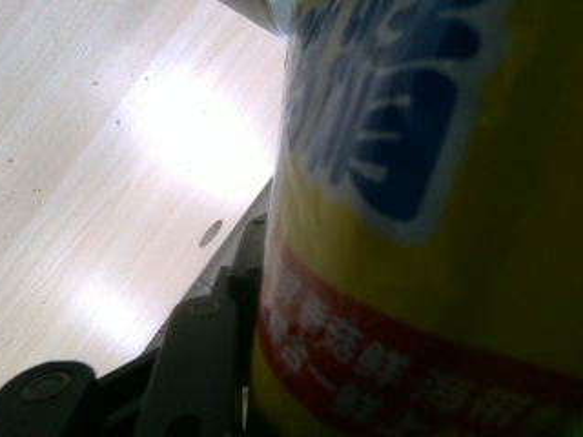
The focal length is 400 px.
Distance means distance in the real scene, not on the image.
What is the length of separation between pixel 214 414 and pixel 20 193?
9.41 inches

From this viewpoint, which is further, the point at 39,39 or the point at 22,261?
the point at 22,261

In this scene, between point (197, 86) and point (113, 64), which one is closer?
point (113, 64)

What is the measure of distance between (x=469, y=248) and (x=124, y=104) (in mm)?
271

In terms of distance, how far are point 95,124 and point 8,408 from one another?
0.232m

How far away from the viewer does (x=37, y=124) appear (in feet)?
0.717

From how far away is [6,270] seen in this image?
0.272 meters

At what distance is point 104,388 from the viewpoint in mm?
73

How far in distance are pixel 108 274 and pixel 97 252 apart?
2.25 inches

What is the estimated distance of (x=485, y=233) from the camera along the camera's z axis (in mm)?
49

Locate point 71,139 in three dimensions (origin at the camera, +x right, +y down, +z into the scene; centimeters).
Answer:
(-13.6, -4.9, 24.7)

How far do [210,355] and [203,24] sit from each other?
0.279 m

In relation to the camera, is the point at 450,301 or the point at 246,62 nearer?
the point at 450,301

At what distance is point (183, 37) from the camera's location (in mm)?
278

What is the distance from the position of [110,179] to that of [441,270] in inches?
12.07

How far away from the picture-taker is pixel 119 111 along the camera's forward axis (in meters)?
0.271

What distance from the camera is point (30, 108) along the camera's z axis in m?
0.208

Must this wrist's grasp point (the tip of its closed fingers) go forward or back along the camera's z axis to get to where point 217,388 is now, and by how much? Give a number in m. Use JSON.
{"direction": "back", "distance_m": 0.049}

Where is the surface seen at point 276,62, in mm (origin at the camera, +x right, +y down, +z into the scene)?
(-17, -174, 441)

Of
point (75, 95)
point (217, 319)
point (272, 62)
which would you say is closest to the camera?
point (217, 319)

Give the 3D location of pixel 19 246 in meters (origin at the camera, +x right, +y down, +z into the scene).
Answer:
(-0.183, 0.019, 0.268)

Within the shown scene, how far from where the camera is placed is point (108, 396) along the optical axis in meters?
0.074

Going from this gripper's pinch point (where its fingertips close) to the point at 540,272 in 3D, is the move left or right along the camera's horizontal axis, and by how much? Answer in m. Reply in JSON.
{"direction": "right", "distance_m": 0.020}

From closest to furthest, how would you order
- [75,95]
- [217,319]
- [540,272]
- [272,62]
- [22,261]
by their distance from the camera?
[540,272]
[217,319]
[75,95]
[22,261]
[272,62]

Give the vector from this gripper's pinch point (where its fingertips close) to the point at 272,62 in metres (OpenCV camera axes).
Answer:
(-0.032, -0.178, 0.323)

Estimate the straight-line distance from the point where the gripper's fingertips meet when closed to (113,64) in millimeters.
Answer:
200

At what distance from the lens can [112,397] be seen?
74mm
